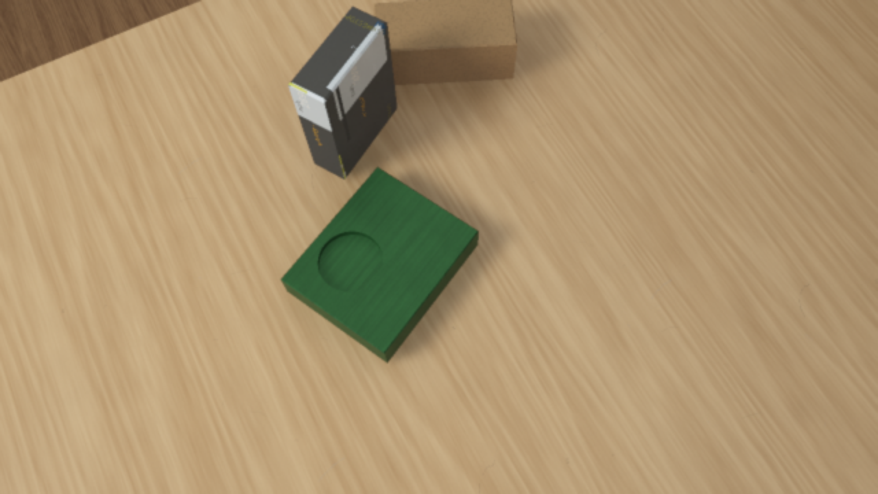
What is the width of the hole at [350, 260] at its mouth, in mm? 27
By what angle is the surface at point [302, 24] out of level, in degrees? 0
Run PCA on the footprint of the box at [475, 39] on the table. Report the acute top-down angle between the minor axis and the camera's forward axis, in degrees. 3
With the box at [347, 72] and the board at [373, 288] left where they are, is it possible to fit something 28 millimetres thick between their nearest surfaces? no
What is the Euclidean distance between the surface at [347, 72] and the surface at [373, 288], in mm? 88
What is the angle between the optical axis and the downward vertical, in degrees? 24
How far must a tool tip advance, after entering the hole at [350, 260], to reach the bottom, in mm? 3
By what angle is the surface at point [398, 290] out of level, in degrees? 0
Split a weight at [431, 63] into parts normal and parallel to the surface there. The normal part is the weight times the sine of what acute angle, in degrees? 0
